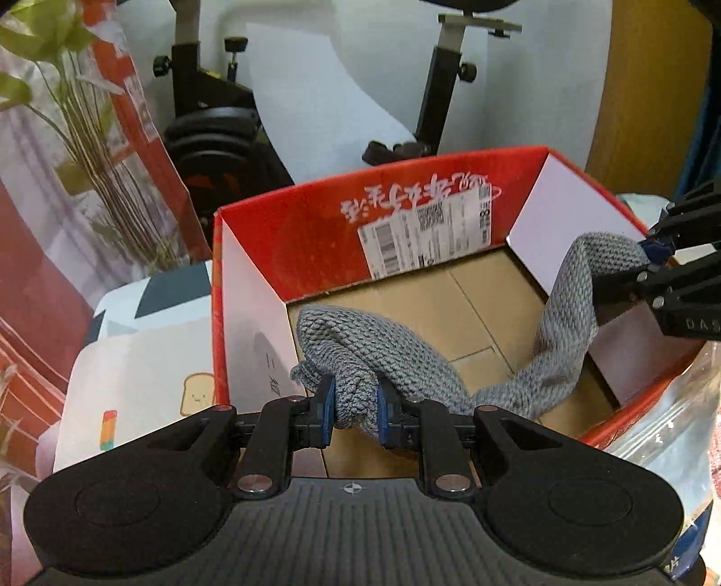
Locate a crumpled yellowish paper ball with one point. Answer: not in view
